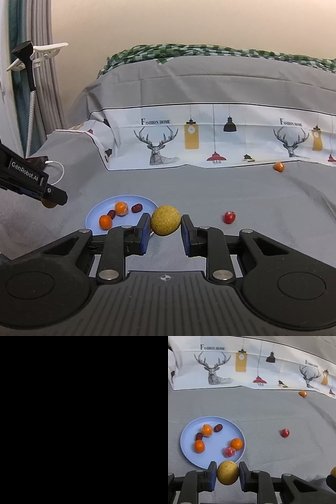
Q: I want to know how far pixel (273, 463) is from the camera.
A: 43.3 cm
Q: I want to know how far the loose red fruit near (285, 433) is from the camera.
A: 52.1 cm
Q: I want to know how far the round yellow-brown fruit near (227, 473) is from the camera.
A: 11.9 cm
Q: I want to know how far pixel (223, 344) is from the camera.
A: 63.6 cm
Q: I want to know how far the grey cloth near (271, 410) is from the camera.
A: 61.6 cm
Q: I want to know how far pixel (180, 344) is from the camera.
A: 53.9 cm
Q: Camera distance of the lone small orange near (302, 393)?
A: 76.3 cm
Q: is pixel (185, 479) more distant from the lens than pixel (292, 382)
A: no
